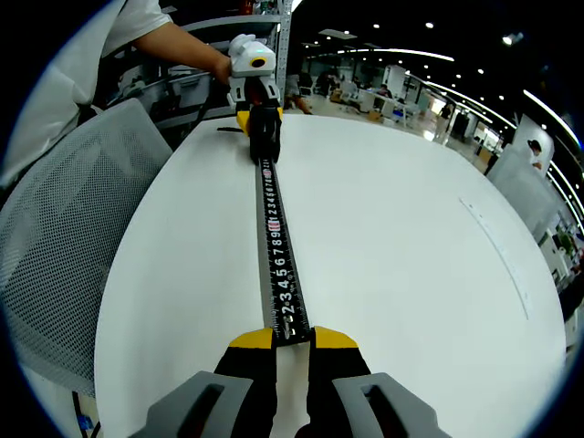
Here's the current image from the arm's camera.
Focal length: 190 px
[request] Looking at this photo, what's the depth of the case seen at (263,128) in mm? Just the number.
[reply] 259
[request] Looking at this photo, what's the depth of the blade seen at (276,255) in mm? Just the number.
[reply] 161
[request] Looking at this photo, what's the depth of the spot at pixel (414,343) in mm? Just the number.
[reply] 114
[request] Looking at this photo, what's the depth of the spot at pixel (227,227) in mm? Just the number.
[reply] 192
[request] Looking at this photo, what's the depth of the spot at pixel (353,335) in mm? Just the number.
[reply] 123
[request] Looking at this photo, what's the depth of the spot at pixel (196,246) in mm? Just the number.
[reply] 169
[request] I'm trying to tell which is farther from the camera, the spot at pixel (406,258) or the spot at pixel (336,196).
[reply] spot at pixel (336,196)
